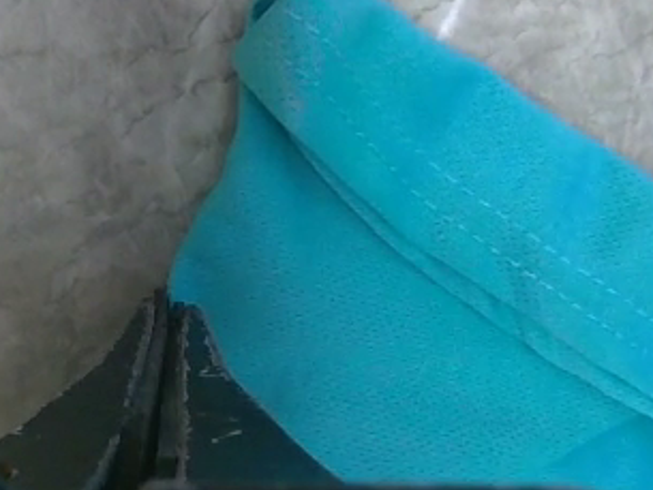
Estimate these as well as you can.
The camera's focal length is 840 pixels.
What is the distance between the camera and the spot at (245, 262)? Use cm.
15.7 cm

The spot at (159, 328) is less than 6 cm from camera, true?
nope

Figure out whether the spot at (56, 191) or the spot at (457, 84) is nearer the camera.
the spot at (56, 191)

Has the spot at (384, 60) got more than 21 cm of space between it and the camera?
nope

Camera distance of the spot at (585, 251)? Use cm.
17.9 cm

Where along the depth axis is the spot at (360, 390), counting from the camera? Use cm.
17.1 cm

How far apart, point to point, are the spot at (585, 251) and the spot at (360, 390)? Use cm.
5.4 cm

